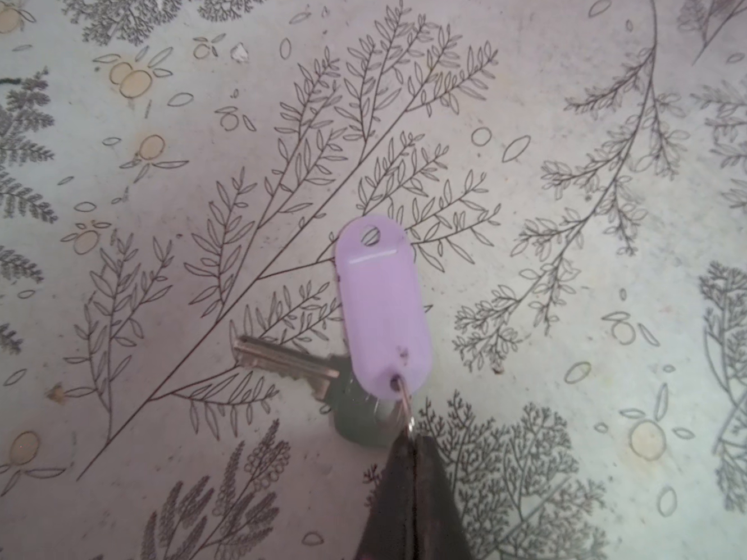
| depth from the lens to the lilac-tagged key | 10.5 centimetres |
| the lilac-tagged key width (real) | 2.2 centimetres |
